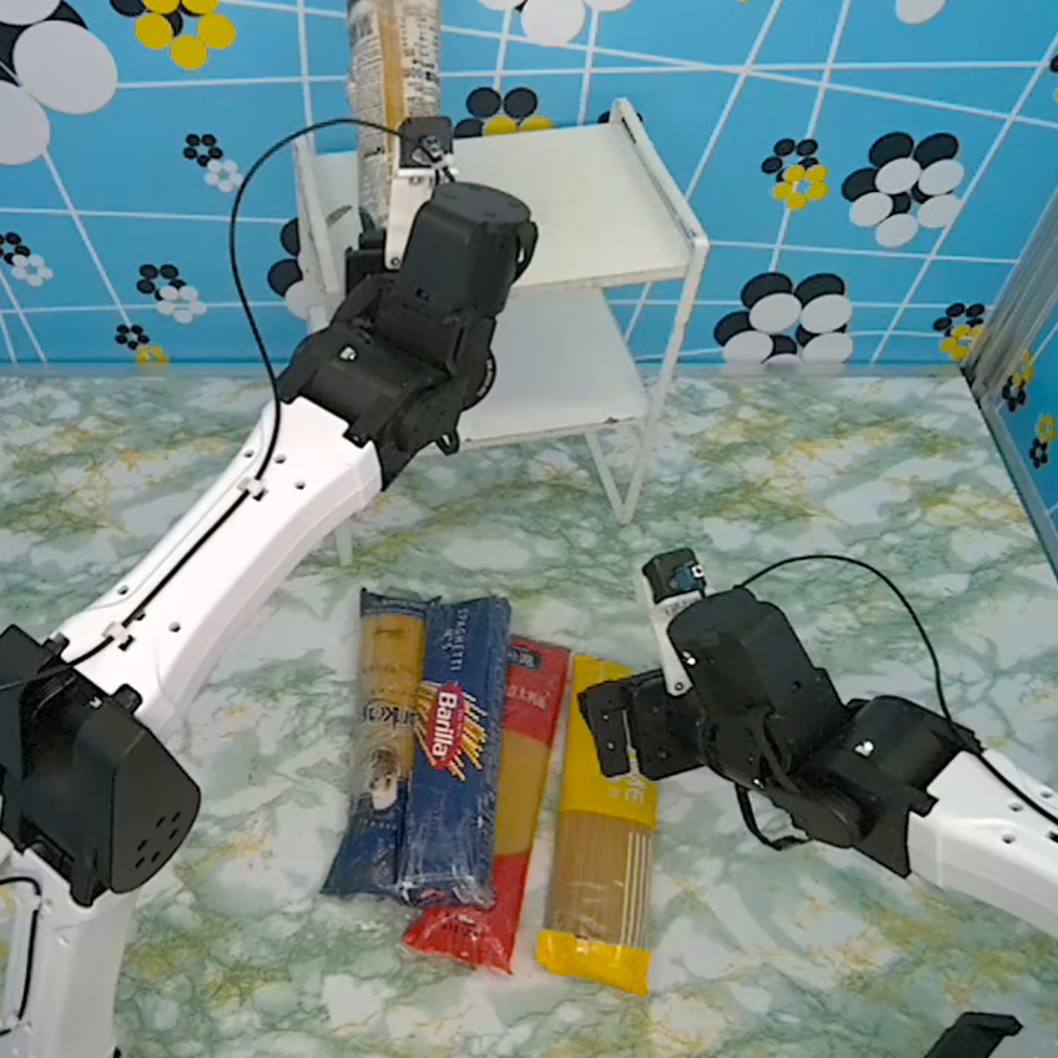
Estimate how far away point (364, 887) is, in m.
0.835
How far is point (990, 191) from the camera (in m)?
1.073
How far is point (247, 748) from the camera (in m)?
0.944
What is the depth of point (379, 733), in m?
0.919
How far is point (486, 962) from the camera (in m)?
0.812
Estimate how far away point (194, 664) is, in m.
0.520
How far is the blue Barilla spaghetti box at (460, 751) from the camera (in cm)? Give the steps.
Real span ≈ 26.8 cm
Edge pixels: (452, 906), (468, 596)
Span in the image = √((468 - 452)² + (906 - 596)²) = 310 px
Focal length ≈ 1090 px
Distance = focal length × real span / span in the image = 1090 × 26.8 / 310 = 94.2 cm
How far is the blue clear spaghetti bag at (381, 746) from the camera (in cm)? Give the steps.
Real span ≈ 27.1 cm
Edge pixels: (361, 899), (401, 593)
Span in the image = √((401 - 361)² + (899 - 593)²) = 309 px
Distance = focal length × real span / span in the image = 1090 × 27.1 / 309 = 95.6 cm
